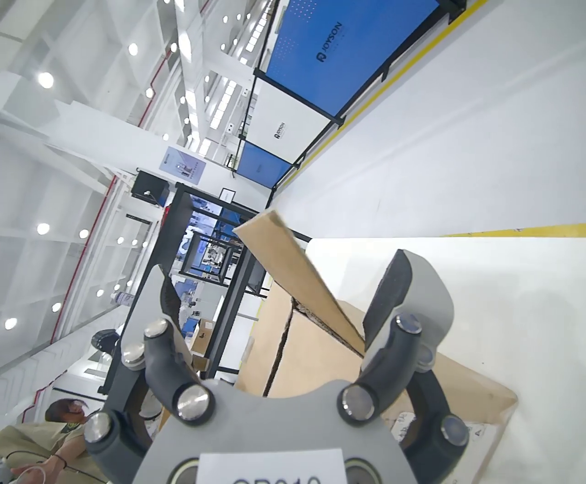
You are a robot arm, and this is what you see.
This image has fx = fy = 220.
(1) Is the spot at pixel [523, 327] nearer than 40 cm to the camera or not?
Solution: Yes.
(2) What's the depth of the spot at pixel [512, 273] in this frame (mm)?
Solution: Approximately 208 mm.
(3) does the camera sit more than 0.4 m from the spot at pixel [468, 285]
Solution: No.
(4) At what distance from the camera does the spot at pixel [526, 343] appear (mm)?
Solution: 182 mm, roughly.
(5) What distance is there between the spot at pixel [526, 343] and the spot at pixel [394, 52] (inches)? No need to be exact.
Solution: It's about 96 in.
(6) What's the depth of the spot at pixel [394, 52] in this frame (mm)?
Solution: Somewhere near 1761 mm.
